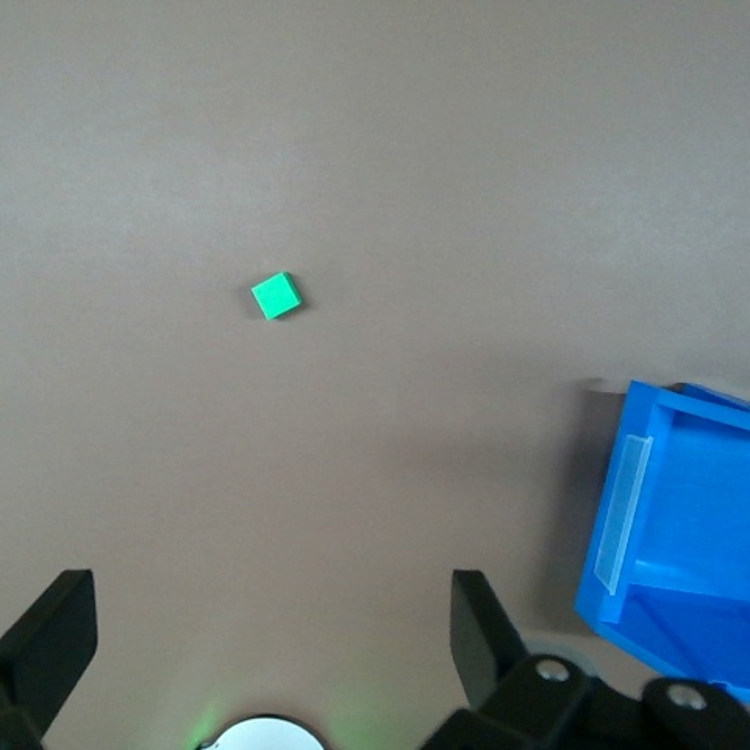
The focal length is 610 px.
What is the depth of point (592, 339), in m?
0.598
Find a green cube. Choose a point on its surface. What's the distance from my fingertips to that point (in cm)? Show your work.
Where the fingertips would meet: pixel (274, 610), depth: about 16.4 cm
Green cube: pixel (277, 296), depth: about 58.3 cm
Ahead = object depth - fingertip depth = 58.3 - 16.4 = 41.9 cm
Right of the fingertips: about -2.3 cm
Down from the fingertips: about -14.4 cm
Straight-line distance = sqrt(ahead^2 + right^2 + down^2) = sqrt(41.9^2 + (-2.3)^2 + (-14.4)^2) = 44.4 cm
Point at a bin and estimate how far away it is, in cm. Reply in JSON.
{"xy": [685, 517], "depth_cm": 62.6}
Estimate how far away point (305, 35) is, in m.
0.566
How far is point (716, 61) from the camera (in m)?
0.543
